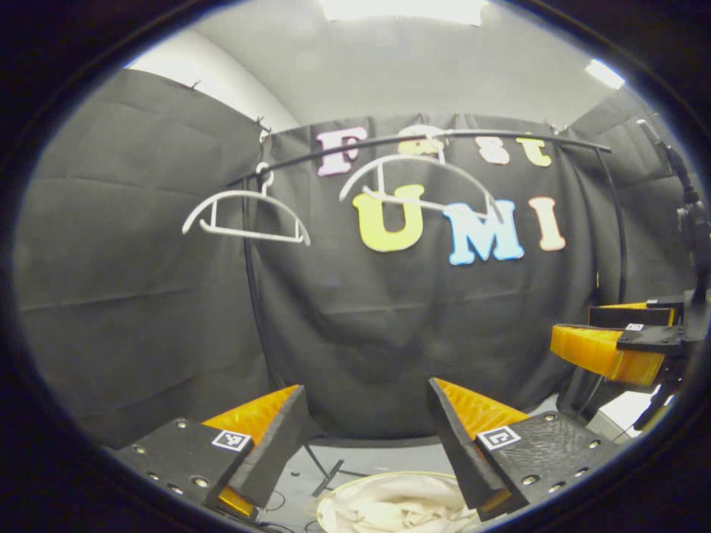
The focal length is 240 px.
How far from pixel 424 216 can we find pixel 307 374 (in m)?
1.034

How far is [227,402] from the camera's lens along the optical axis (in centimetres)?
74.5

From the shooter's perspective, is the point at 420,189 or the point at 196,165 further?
the point at 420,189

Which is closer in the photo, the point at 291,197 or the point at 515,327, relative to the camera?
the point at 515,327

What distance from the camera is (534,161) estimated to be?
909 mm

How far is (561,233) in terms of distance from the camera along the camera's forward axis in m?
0.884

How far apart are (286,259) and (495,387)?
1326mm

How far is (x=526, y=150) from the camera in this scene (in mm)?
917

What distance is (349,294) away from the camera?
3.425 ft

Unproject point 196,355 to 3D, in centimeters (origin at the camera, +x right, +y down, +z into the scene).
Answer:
(-61.1, 38.4, 69.7)

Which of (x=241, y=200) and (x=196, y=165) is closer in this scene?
(x=196, y=165)

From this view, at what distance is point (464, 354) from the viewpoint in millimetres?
960

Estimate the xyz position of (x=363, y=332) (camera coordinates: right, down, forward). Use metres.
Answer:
(0.033, 0.332, 1.017)

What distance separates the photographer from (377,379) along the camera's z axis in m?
1.010

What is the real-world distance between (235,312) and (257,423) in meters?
0.992

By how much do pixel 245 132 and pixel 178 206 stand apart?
2.571 feet

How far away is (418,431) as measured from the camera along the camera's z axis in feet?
3.303
